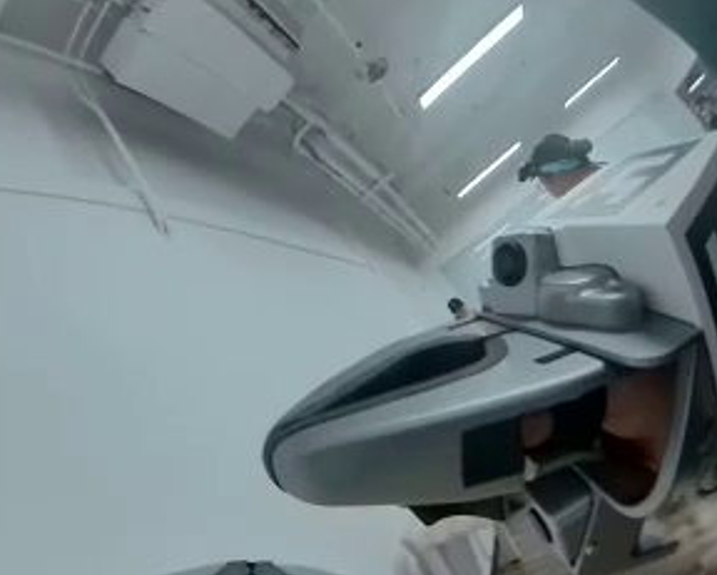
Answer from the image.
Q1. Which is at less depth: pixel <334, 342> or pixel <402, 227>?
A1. pixel <334, 342>

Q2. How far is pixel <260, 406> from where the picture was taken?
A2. 0.99 m

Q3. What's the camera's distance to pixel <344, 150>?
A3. 2.94 m

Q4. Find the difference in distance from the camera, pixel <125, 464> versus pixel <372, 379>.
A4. 0.38 m

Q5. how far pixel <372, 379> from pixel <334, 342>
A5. 1.60 m

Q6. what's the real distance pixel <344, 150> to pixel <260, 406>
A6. 2.39 m

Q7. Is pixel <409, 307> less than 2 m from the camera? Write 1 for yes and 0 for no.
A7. 0

